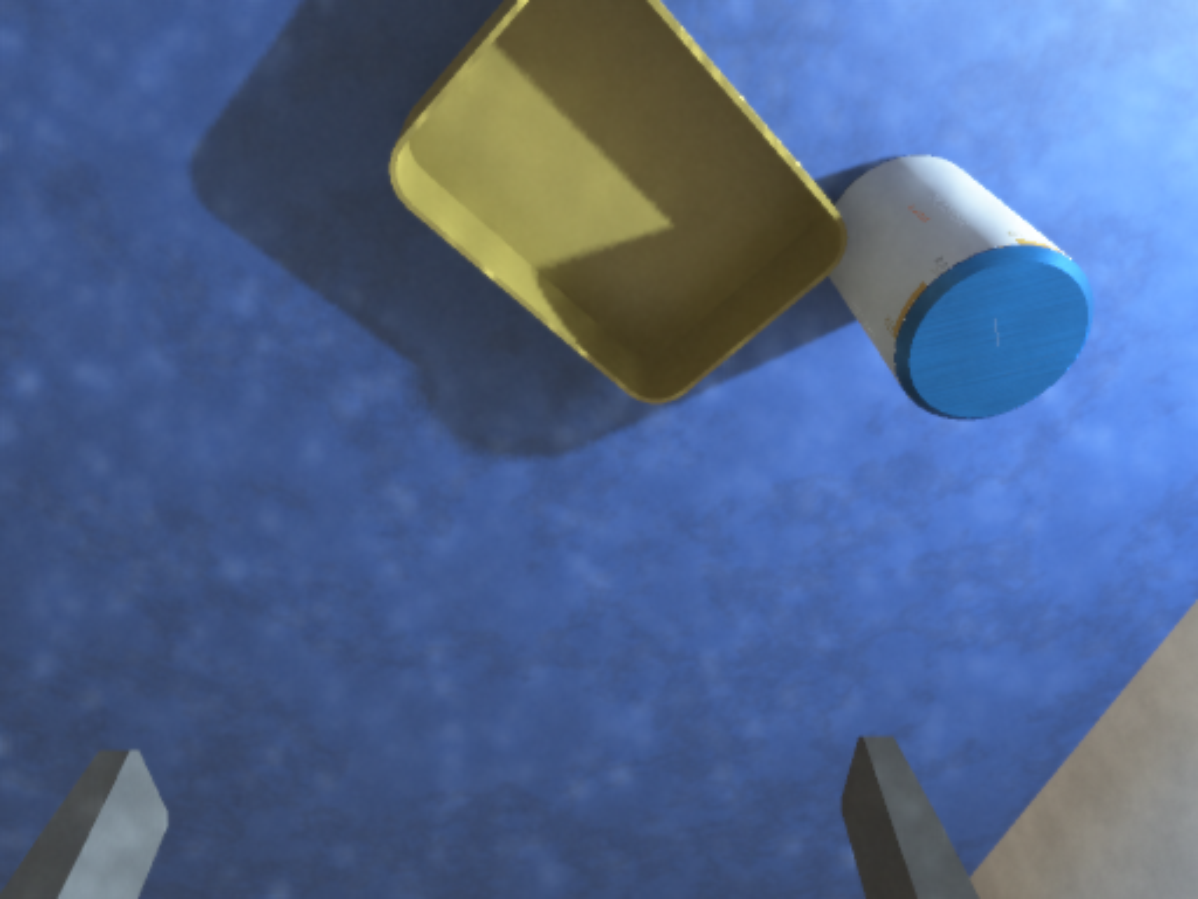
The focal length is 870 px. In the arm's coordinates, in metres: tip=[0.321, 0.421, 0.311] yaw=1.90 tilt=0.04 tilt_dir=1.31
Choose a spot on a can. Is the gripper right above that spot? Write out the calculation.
Can: at (958, 289)
Where the gripper would land: (522, 130)
Offset right in the image ~ 0.154 m
Offset up in the image ~ -0.026 m
Image right, in the arm's axes = (cos(yaw), sin(yaw)) = (cos(1.90), sin(1.90)) = (-0.323, 0.946)
Image up, in the arm's axes = (-sin(yaw), cos(yaw)) = (-0.946, -0.323)
Move = offset right * image right + offset up * image up = 0.154 * (-0.323, 0.946) + (-0.026) * (-0.946, -0.323) = (-0.025, 0.154) m
Target = tip + move = (0.321, 0.421) + (-0.025, 0.154) = (0.296, 0.575) m
Length of the move = sqrt((-0.025)**2 + 0.154**2) = 0.156 m
Lined up (within 0.02 m)? 0.156 >= 0.02, so no
